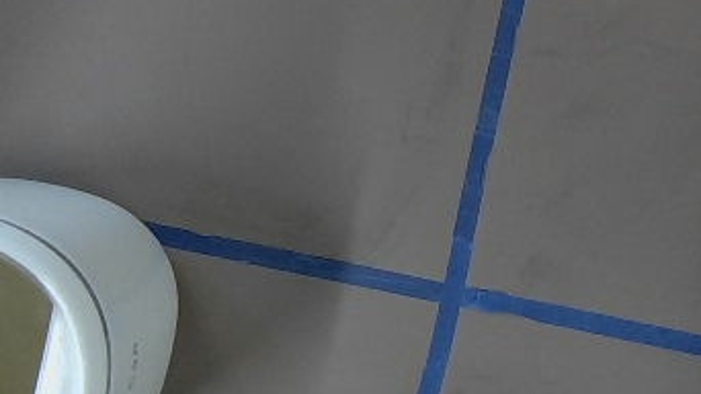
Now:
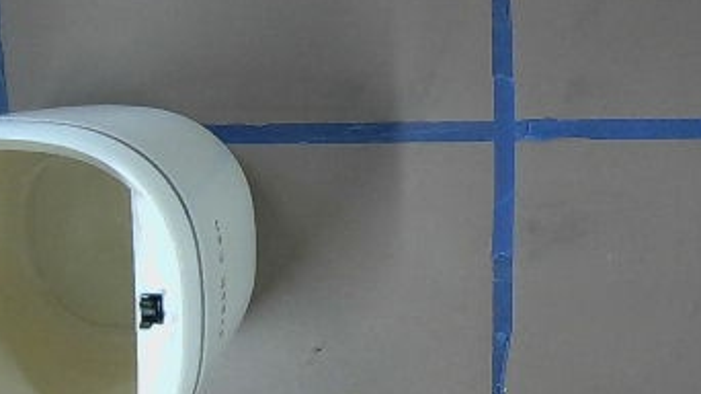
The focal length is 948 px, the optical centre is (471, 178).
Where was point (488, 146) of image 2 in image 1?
[433, 306]
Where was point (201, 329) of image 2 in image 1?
out of view
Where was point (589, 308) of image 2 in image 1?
out of view
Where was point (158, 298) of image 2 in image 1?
out of view
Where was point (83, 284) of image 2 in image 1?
out of view
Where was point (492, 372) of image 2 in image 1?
out of view
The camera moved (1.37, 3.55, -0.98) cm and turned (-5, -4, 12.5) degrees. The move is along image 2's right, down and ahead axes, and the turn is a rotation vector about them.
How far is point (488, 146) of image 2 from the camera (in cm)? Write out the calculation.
In image 1: (433, 306)
Lens distortion: small
Corrected for the turn = (433, 306) rotated by (5, 4, -12.5) degrees = (518, 221)
Parallax in y = 221 - 146 = 75 px
Pixels from centre = 221 - 178 = 43 px
Depth = (focal length · move down - pixels from centre · move ahead) / parallax = (948 · 3.55 - 43 · (-0.98)) / 75 = (3365.4 - (-42.14)) / 75 = 3407.54 / 75 = 45.4 cm
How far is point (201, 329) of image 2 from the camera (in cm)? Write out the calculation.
In image 1: out of view, so can't triangulate
Depth ≈ 34.9 cm
